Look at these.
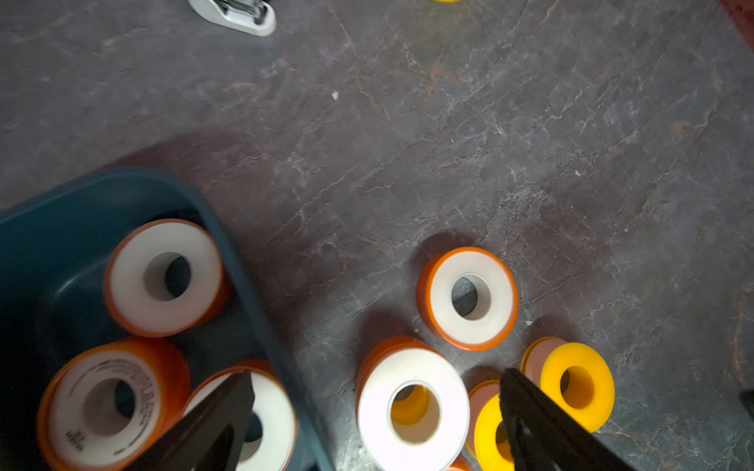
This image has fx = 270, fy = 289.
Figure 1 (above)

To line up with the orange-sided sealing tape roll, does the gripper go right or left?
Left
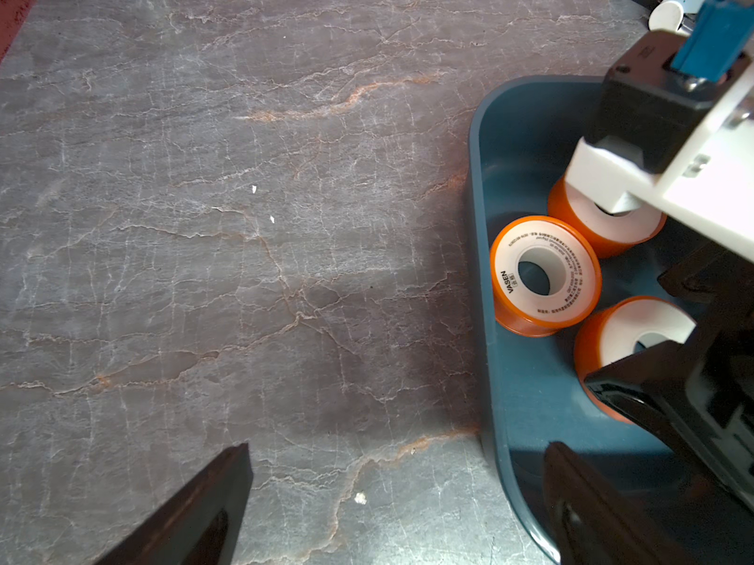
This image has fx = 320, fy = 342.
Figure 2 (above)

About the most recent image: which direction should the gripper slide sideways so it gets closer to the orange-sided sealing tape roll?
Right
